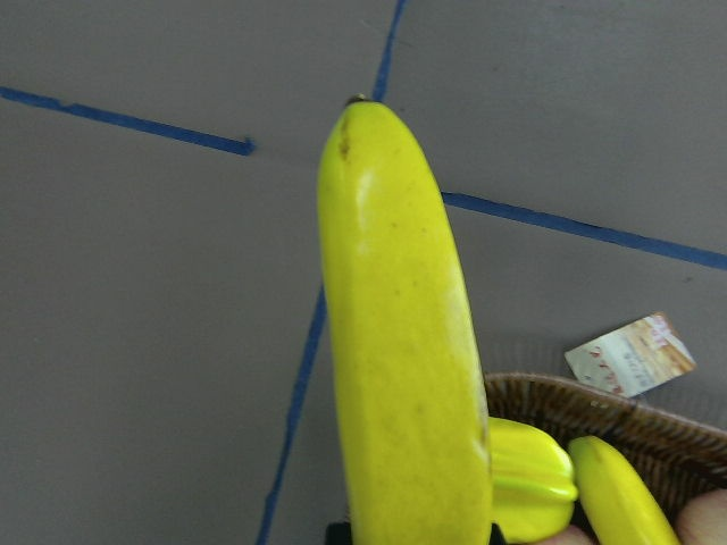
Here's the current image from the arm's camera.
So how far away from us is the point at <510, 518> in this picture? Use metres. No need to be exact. 0.31 m
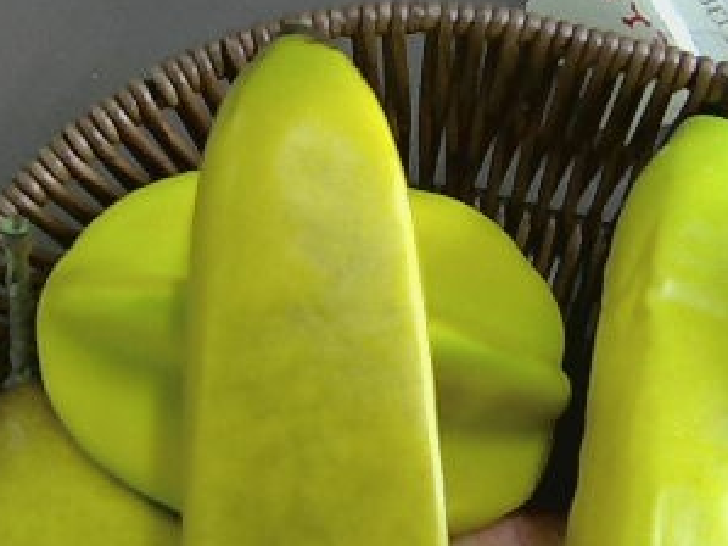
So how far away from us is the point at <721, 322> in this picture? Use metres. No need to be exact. 0.19 m
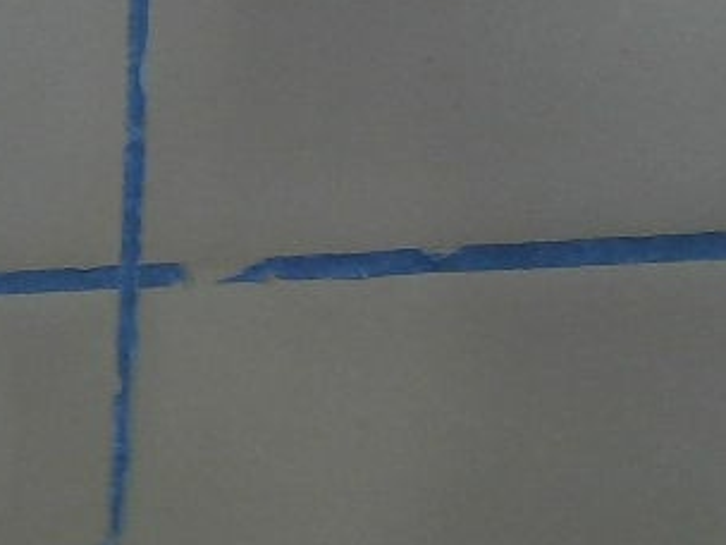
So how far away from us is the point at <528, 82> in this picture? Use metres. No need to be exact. 0.42 m
